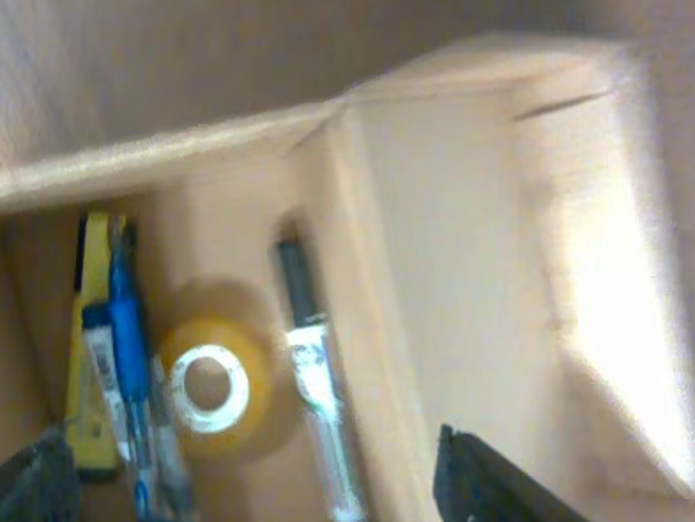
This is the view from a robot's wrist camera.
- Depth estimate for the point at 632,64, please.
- 309 millimeters
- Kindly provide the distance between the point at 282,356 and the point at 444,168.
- 120 millimeters
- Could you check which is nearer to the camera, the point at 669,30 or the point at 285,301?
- the point at 285,301
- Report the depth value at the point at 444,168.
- 287 millimeters
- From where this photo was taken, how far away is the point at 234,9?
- 256 millimeters
